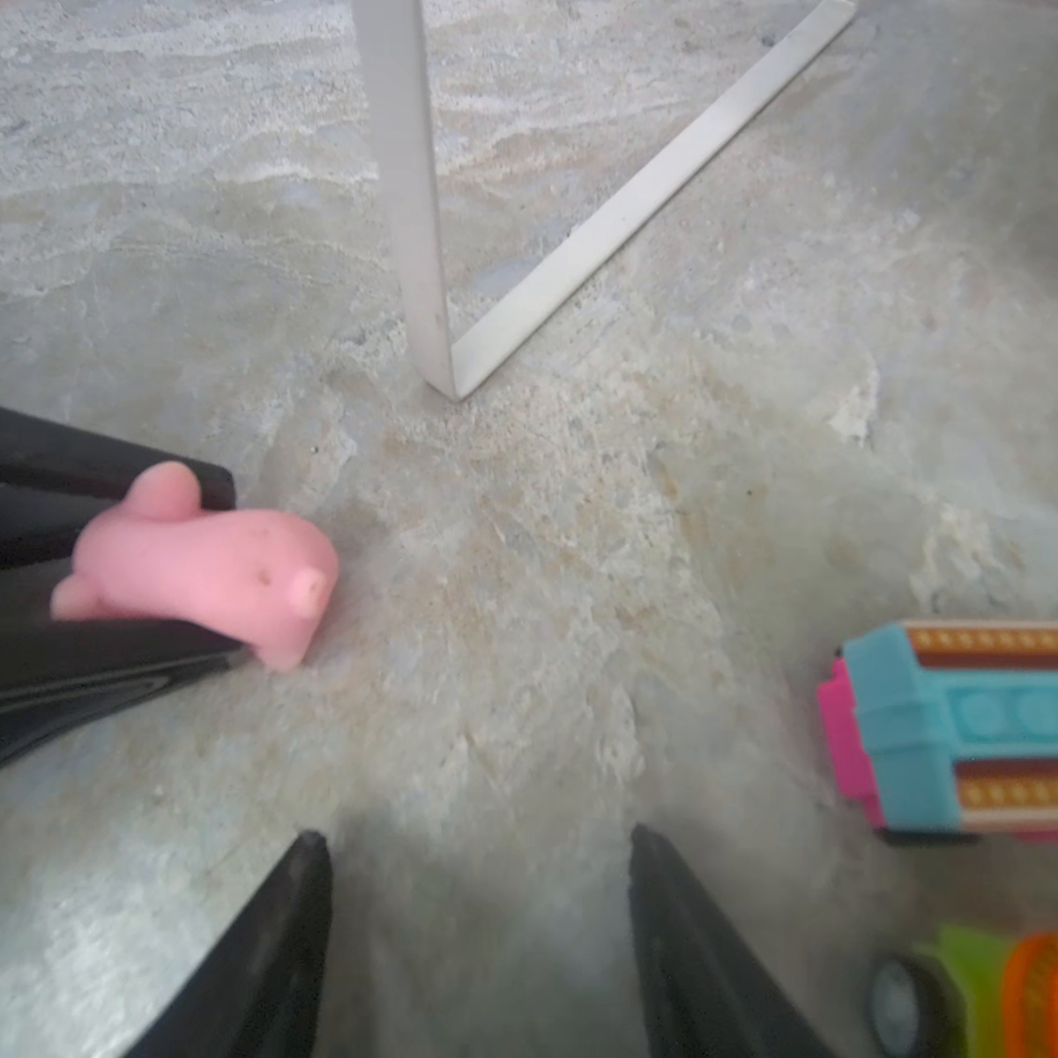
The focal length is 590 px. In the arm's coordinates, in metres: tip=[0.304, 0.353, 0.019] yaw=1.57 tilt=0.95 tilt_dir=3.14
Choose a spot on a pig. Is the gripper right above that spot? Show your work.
Pig: pixel (212, 575)
Going straight down, the gripper lands at: (474, 864)
Gap right in the picture ~ -0.040 m
Gap up in the picture ~ 0.038 m
Picture right, in the arm's axes = (cos(yaw), sin(yaw)) = (cos(1.57), sin(1.57)) = (0.001, 1.000)
Picture up, in the arm's axes = (-sin(yaw), cos(yaw)) = (-1.000, 0.001)
Move = gap right * picture right + gap up * picture up = -0.040 * (0.001, 1.000) + 0.038 * (-1.000, 0.001) = (-0.038, -0.040) m
Goal = tip + move = (0.304, 0.353) + (-0.038, -0.040) = (0.266, 0.313) m
Distance to move = sqrt((-0.038)**2 + (-0.040)**2) = 0.055 m
Lined up (within 0.02 m)? 0.055 >= 0.02, so no
